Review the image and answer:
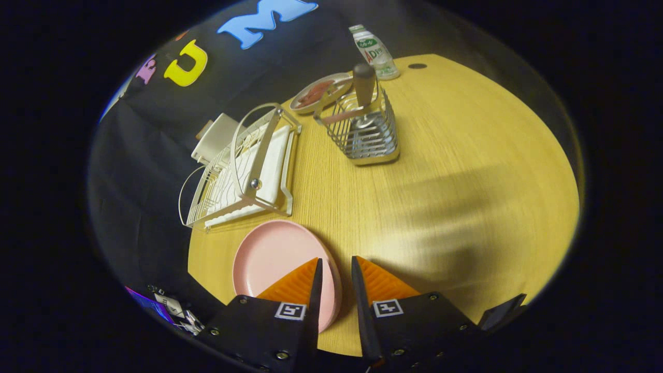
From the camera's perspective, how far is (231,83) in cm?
45.4

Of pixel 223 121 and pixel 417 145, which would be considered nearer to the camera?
pixel 417 145

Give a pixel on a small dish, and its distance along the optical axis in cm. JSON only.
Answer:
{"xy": [318, 93], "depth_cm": 39.8}

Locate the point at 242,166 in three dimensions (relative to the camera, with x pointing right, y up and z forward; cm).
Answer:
(-27.4, 8.9, 43.4)

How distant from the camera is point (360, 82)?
3.33 inches

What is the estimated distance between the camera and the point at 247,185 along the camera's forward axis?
0.20 m

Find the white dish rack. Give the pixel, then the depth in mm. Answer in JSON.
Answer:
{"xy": [243, 166], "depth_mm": 427}

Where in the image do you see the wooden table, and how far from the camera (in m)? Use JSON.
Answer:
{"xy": [466, 181], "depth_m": 0.140}

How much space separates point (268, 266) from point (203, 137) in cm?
53.0

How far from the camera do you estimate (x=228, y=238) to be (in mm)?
324

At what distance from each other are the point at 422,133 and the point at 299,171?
0.684 feet

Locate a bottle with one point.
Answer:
[373,51]

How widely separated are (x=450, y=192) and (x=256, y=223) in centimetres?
30.8

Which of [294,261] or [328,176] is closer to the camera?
[294,261]

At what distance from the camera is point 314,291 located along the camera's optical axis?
8.7 cm

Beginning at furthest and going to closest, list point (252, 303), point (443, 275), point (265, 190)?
1. point (265, 190)
2. point (443, 275)
3. point (252, 303)

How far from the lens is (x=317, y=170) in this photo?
26.5 centimetres

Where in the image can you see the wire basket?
[365,132]

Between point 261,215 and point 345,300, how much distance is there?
223mm

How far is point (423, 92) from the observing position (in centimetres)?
23.6

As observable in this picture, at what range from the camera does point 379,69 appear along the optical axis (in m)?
0.28

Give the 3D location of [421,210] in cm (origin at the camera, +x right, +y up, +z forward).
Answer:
(8.5, -2.0, 15.4)
